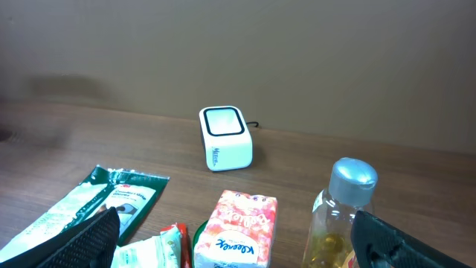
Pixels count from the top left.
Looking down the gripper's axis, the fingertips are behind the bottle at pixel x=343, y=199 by 7.0 centimetres.
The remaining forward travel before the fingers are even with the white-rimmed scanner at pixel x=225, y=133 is 34.2 centimetres.
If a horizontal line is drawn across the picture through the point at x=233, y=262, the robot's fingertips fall above it.
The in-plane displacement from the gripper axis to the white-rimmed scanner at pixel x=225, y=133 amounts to 2.1 centimetres left and 11.8 centimetres down.
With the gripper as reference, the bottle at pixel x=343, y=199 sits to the right.
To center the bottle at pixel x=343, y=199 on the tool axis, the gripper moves 7.9 centimetres right and 4.7 centimetres down.
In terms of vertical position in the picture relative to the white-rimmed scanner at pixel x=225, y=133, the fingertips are further down.
